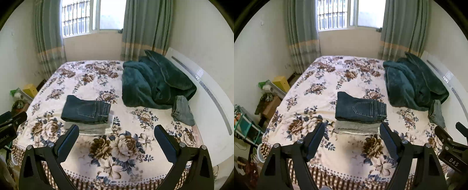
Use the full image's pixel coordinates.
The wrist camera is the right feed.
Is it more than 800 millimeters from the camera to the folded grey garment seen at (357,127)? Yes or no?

no

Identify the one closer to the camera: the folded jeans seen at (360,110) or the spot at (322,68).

the folded jeans seen at (360,110)

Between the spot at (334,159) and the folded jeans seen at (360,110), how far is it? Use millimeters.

355 millimeters

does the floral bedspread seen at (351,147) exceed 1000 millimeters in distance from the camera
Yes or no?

no

